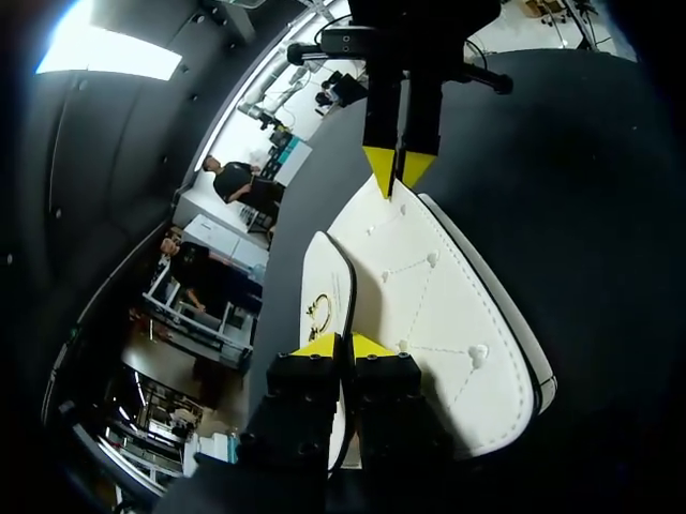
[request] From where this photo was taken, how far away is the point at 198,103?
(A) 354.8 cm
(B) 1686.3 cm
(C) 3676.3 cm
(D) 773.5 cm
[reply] (A)
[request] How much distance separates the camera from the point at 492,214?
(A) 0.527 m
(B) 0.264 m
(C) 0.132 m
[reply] (C)
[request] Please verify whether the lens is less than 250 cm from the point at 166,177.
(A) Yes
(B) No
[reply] (B)
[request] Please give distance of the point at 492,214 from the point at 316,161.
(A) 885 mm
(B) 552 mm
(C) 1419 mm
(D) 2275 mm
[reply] (A)
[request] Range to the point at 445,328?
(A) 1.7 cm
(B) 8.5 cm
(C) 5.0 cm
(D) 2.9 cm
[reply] (B)
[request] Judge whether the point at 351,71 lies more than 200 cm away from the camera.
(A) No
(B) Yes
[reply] (B)
